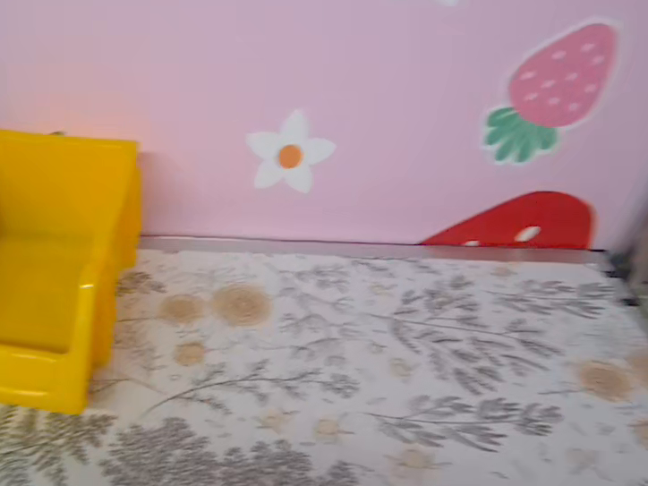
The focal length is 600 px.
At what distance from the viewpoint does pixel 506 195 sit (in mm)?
512

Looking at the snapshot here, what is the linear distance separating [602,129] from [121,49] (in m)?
0.34

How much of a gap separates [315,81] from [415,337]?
176 mm

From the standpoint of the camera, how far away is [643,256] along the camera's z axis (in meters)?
0.53

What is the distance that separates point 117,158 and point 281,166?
5.01 inches

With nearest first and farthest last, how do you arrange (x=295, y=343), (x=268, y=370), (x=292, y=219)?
(x=268, y=370) < (x=295, y=343) < (x=292, y=219)

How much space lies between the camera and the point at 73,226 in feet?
1.39

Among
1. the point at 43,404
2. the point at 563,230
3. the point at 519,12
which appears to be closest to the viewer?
the point at 43,404

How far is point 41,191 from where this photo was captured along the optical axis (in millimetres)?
405

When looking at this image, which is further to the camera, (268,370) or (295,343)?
(295,343)

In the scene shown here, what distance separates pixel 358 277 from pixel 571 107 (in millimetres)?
178

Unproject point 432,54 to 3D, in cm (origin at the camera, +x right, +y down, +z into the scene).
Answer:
(6.4, -11.4, 44.1)

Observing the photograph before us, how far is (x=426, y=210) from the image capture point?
50.9cm

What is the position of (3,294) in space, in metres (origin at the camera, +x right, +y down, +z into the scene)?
(-0.219, 0.032, 0.374)

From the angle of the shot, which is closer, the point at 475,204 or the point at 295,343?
the point at 295,343

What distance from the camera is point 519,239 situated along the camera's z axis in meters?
0.54

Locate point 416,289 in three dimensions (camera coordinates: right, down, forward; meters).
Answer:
(0.059, 0.032, 0.451)

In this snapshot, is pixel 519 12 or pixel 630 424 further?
pixel 519 12

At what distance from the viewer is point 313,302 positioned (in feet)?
1.39

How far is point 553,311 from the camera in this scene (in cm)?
45.5

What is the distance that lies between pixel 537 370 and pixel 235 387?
0.607 feet

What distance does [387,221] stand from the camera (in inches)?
20.03

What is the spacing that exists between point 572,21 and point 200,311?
0.952ft
